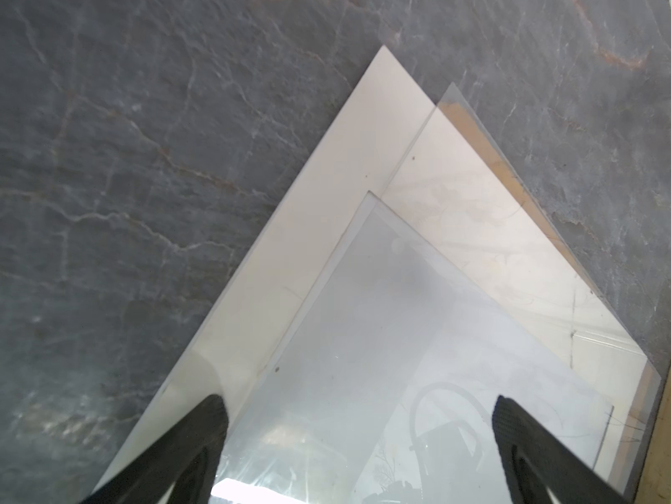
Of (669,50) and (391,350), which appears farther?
(669,50)

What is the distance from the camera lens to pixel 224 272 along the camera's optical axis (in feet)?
0.33

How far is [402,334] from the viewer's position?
0.13m

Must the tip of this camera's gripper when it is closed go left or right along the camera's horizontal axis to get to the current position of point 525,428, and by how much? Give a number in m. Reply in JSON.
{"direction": "right", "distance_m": 0.044}

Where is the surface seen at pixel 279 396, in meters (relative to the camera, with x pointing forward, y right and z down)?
(0.107, -0.020, 0.050)

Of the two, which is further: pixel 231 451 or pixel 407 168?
pixel 407 168

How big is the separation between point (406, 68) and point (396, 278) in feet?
0.29

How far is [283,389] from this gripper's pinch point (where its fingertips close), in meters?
0.03

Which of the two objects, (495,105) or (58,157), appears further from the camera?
(495,105)

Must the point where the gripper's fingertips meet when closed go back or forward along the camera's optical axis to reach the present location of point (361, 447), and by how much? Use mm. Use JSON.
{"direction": "forward", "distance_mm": 27}

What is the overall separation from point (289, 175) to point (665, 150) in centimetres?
33.7

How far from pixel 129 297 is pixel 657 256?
0.38 meters

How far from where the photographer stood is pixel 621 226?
202 millimetres

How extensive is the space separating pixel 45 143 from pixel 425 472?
0.19 m

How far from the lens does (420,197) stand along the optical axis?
126 mm

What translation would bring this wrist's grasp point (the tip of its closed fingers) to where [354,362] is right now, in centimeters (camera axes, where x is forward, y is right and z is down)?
(2.4, 0.2, -0.7)

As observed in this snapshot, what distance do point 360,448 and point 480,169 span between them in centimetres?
13.7

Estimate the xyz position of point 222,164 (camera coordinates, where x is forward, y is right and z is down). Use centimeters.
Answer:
(9.8, -3.8, -2.8)

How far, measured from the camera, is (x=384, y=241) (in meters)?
0.12

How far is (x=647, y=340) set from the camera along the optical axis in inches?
8.98

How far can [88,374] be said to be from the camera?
0.09m

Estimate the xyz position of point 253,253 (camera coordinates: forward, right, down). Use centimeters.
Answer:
(10.2, -2.8, 0.0)

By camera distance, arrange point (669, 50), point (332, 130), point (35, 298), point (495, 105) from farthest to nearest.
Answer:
point (669, 50) → point (495, 105) → point (332, 130) → point (35, 298)

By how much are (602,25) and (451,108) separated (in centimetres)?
16.1

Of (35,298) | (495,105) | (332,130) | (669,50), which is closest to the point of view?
(35,298)

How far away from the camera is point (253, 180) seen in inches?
4.02

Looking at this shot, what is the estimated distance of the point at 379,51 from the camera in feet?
0.38
